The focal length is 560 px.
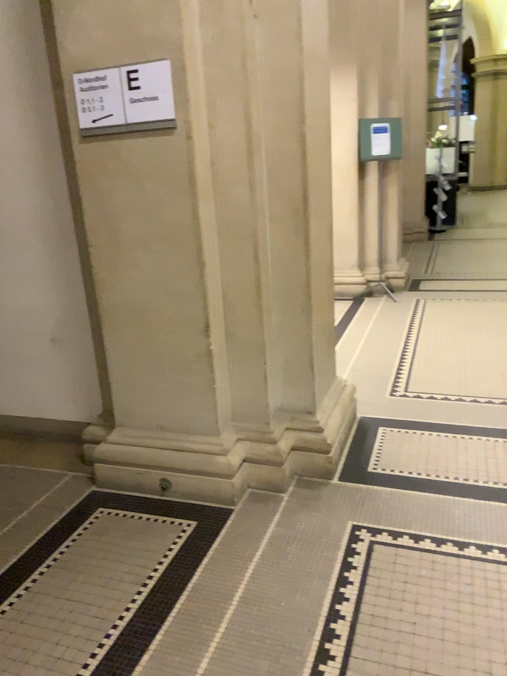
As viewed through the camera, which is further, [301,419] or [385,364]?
[385,364]

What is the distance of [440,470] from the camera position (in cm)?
262

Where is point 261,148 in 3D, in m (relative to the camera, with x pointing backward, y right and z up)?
(-2.29, 0.04, 0.75)

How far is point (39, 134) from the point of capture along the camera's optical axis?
8.87 ft

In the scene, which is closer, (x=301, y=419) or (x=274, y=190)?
(x=274, y=190)

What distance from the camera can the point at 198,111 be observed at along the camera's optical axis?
2189 mm

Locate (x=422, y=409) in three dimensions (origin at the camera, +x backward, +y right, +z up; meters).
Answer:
(-3.26, 0.99, -0.46)

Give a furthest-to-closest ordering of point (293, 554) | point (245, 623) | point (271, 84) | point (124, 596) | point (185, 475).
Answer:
point (185, 475) → point (271, 84) → point (293, 554) → point (124, 596) → point (245, 623)

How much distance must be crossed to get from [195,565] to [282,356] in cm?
98

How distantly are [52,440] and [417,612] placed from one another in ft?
7.09

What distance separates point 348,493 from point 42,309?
186 centimetres

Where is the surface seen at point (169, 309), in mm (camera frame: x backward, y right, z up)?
(-2387, -357, 92)

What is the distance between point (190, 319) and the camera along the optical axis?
238 cm

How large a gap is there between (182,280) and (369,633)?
57.2 inches

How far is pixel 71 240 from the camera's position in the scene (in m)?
2.82

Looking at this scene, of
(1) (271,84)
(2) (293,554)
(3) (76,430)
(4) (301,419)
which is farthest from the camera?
(3) (76,430)

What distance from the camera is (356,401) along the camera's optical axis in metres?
3.39

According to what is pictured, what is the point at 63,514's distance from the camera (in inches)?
96.3

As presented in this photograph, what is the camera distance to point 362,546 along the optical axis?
2127 mm

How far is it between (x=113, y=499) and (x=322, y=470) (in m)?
0.97

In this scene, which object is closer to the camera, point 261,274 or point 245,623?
point 245,623

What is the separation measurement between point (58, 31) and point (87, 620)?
2196 millimetres

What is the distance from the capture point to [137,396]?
2.56 metres
